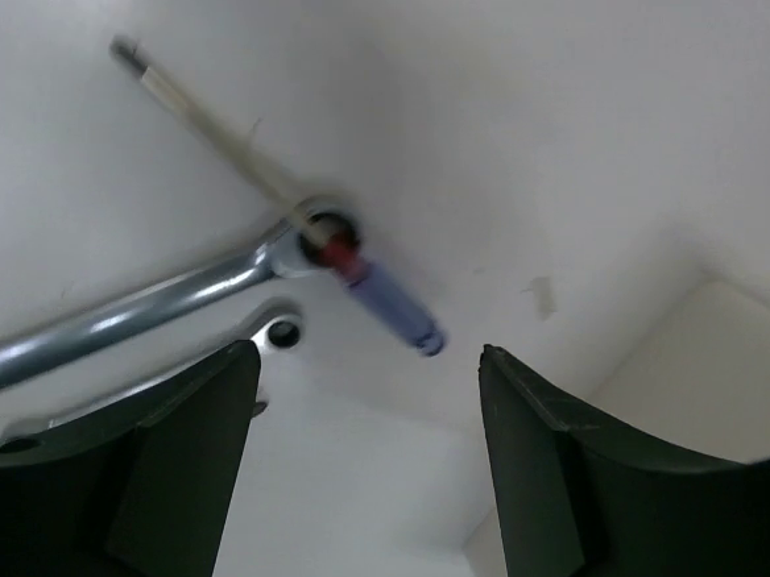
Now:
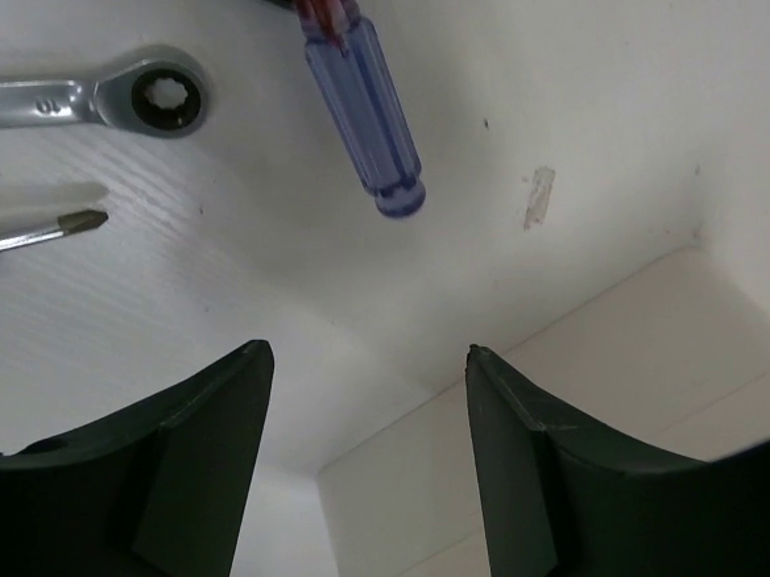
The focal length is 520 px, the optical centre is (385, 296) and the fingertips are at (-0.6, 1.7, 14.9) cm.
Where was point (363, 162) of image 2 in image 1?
[398, 334]
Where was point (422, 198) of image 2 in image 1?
[445, 339]
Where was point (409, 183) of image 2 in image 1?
[430, 336]
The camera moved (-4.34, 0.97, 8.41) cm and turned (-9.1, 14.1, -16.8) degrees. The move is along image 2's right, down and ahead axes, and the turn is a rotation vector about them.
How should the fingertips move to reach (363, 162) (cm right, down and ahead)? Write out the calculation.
Match in image 1: (398, 334)
Lens distortion: small
Corrected for the turn = (398, 334) rotated by (9.1, -14.1, 16.8) degrees = (270, 235)
Disparity in x = 270 - 363 = -93 px
Pixels from centre = 270 - 385 = -115 px
Depth = (focal length · move right - pixels from centre · move ahead) / disparity = (520 · (-4.34) - (-115) · 8.41) / (-93) = (-2256.8 - (-967.15)) / (-93) = -1289.65 / (-93) = 13.9 cm
Right of the camera = (x - centre x) · depth / focal length = (363 - 385) · 13.9 / 520 = -0.6 cm
Down from the camera = (y - centre y) · depth / focal length = (162 - 296) · 13.9 / 520 = -3.6 cm
From the fingertips = (right, down, depth) - fingertips = (-0.6, -3.6, 13.9) - (-0.6, 1.7, 14.9) = (0.0, -5.3, -1.0) cm
Between the fingers? no
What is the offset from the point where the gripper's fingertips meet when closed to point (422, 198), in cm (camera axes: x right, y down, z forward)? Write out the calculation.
Match in image 1: (445, 339)
Lens distortion: small
Corrected for the turn = (445, 339) rotated by (9.1, -14.1, 16.8) degrees = (315, 254)
Disparity in x = 315 - 422 = -107 px
Pixels from centre = 315 - 385 = -70 px
Depth = (focal length · move right - pixels from centre · move ahead) / disparity = (520 · (-4.34) - (-70) · 8.41) / (-107) = (-2256.8 - (-588.7)) / (-107) = -1668.1 / (-107) = 15.6 cm
Right of the camera = (x - centre x) · depth / focal length = (422 - 385) · 15.6 / 520 = 1.1 cm
Down from the camera = (y - centre y) · depth / focal length = (198 - 296) · 15.6 / 520 = -2.9 cm
From the fingertips = (right, down, depth) - fingertips = (1.1, -2.9, 15.6) - (-0.6, 1.7, 14.9) = (1.7, -4.6, 0.7) cm
Between the fingers? no
